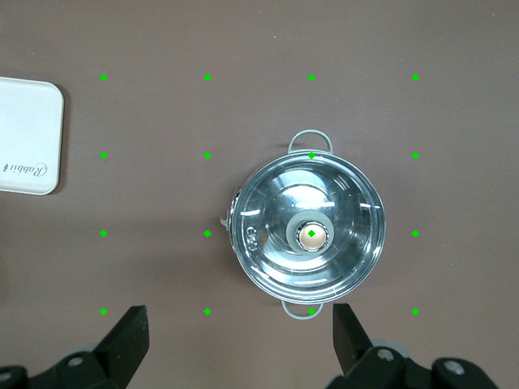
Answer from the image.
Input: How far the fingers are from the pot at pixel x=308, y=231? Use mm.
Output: 294 millimetres
